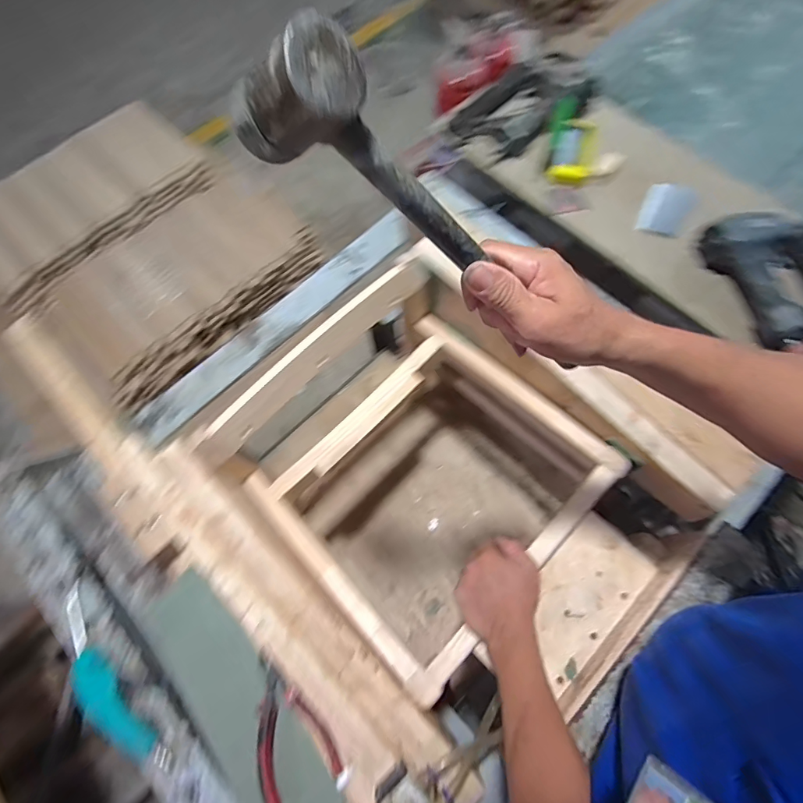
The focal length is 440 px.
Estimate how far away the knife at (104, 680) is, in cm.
52.9
